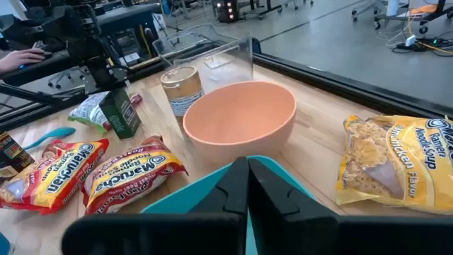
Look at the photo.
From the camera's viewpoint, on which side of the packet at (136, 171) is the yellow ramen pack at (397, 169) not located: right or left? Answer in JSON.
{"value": "left"}
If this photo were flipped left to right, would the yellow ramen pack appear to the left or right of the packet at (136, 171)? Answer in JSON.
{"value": "left"}
